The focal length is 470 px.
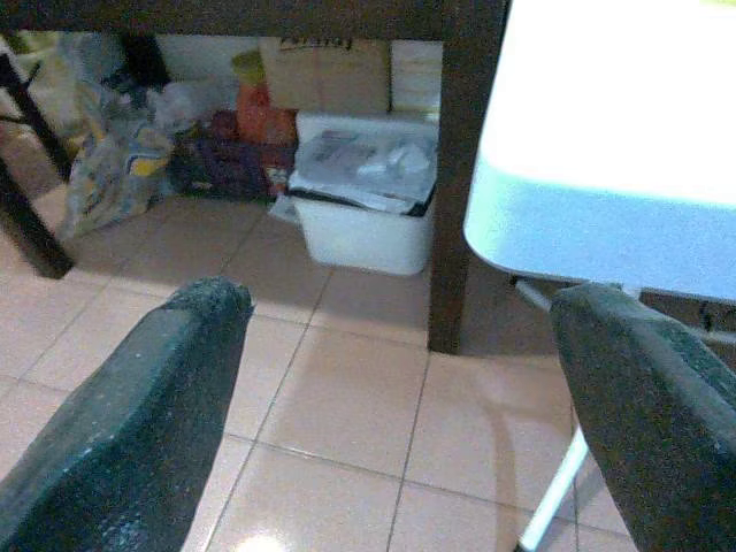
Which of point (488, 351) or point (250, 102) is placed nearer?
point (488, 351)

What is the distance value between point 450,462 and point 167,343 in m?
0.812

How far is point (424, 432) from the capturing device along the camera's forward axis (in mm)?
834

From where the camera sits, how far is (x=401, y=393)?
0.887m

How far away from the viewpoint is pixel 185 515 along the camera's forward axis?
7.2 cm

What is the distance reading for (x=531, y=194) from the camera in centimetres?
14.2

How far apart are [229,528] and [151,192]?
0.951 m

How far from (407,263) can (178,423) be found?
3.296 feet

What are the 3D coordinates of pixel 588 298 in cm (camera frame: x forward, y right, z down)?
(9.1, 4.3, 0.6)

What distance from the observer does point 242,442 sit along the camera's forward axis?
847mm

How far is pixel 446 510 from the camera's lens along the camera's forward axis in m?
0.747

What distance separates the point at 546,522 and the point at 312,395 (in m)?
0.450

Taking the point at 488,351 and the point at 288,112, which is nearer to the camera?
the point at 488,351

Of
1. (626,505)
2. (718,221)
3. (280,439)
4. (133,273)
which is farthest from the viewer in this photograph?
(133,273)

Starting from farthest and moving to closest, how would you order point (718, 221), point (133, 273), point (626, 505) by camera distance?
point (133, 273)
point (718, 221)
point (626, 505)

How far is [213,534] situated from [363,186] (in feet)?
2.191

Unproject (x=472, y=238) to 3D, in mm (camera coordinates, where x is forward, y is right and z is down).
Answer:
(164, 36, -11)

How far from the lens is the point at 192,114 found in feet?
4.235

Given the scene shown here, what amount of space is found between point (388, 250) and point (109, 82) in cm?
94.4

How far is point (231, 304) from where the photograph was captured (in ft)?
0.301

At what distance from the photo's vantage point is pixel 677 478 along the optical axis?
64 millimetres

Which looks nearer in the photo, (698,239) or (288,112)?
(698,239)

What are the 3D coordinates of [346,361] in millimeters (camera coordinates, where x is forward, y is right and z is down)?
(945, -45, 186)
